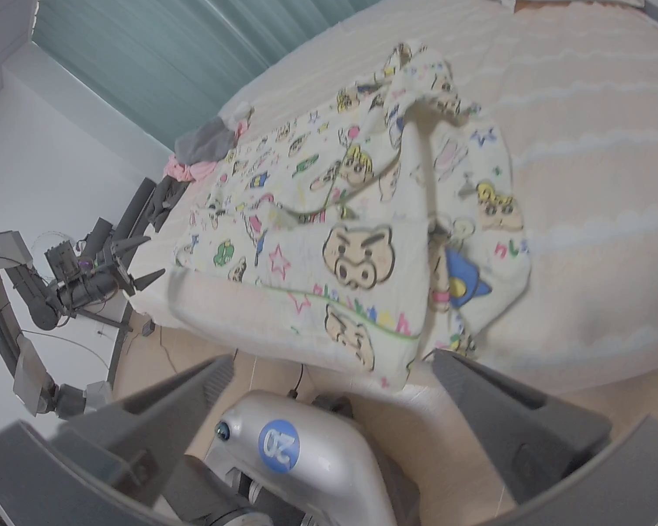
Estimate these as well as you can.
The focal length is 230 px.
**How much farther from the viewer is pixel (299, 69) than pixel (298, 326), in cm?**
42.8 centimeters

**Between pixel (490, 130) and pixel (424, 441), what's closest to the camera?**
Pixel (490, 130)

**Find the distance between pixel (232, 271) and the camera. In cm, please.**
28.6 centimeters

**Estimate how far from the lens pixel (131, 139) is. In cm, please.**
174.4 centimeters

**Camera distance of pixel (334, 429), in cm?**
33.4 centimeters

